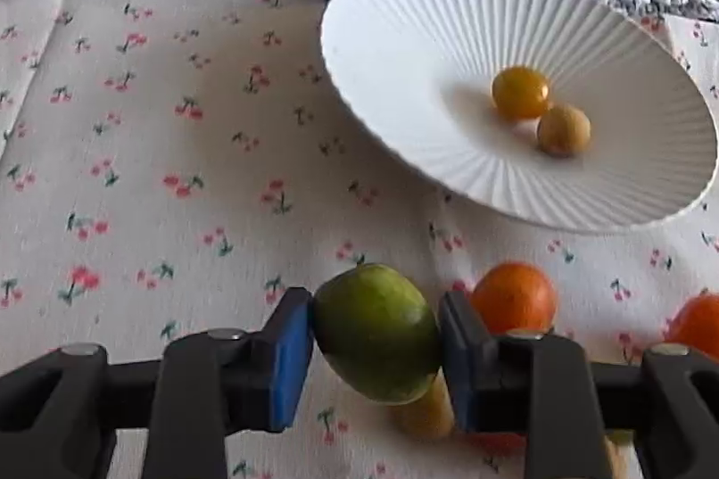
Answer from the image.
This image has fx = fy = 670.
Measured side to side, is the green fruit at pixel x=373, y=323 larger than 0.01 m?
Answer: yes
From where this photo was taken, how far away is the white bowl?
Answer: about 0.367 m
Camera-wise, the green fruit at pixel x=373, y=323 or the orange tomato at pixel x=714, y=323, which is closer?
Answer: the green fruit
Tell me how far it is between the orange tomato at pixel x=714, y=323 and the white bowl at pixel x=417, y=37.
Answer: about 0.217 m
